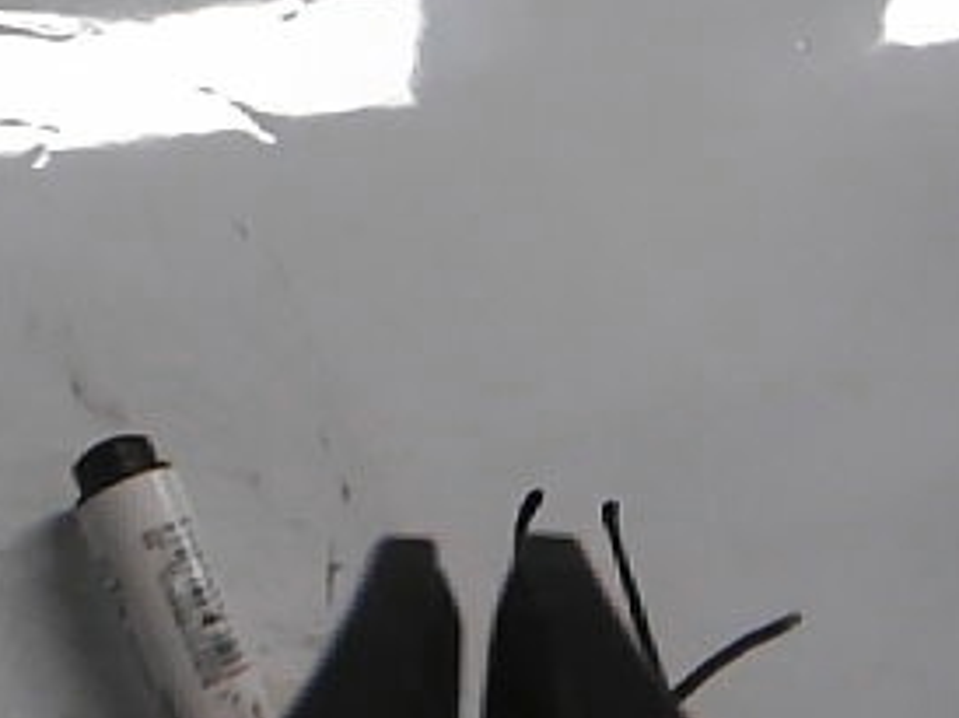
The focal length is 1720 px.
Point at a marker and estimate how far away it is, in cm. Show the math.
Location: (134, 513)
Opposite edges: (129, 635), (219, 594)
Span in pixels = sqrt((219 - 129)**2 + (635 - 594)**2) = 99 px
Real span ~ 1.4 cm
Distance = focal length * real span / span in pixels = 1720 * 1.4 / 99 = 24.3 cm
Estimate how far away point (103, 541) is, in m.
0.265
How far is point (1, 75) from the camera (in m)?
0.303
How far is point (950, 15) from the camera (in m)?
0.418
